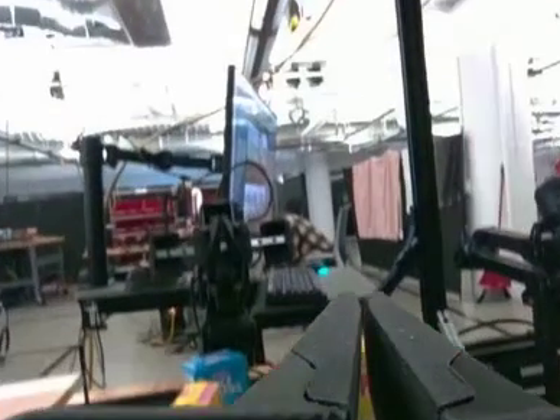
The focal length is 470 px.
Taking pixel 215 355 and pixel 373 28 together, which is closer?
pixel 215 355

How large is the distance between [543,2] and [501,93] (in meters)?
0.86

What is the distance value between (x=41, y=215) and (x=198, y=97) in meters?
2.04

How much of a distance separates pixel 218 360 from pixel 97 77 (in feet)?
15.36

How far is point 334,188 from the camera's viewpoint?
5036 mm

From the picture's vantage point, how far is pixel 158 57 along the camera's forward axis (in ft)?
14.84

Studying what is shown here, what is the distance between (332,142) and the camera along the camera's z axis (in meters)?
5.10

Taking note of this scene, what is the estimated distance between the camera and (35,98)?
15.717 feet

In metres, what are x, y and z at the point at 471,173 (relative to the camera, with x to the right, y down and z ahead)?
(1.697, -0.320, 4.027)

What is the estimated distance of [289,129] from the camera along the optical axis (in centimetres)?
508.7

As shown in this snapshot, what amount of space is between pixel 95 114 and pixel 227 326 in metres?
4.63

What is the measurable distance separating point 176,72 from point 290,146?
1345 mm

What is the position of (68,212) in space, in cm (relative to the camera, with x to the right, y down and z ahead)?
(-220.6, 3.6, 509.5)

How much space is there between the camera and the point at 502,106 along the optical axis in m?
3.81

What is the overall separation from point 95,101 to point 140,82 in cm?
47.8

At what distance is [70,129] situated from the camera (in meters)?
4.89

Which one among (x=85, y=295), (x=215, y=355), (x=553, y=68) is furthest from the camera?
(x=553, y=68)

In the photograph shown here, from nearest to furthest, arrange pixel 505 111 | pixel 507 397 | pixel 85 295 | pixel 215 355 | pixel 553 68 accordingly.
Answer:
pixel 507 397, pixel 215 355, pixel 85 295, pixel 505 111, pixel 553 68

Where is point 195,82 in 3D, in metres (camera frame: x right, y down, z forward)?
(-0.841, -1.282, 4.875)

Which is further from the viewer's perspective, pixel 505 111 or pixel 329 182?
pixel 329 182

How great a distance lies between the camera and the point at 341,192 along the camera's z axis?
505.1cm

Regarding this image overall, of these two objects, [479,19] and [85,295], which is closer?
[85,295]

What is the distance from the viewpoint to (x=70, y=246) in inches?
200.09
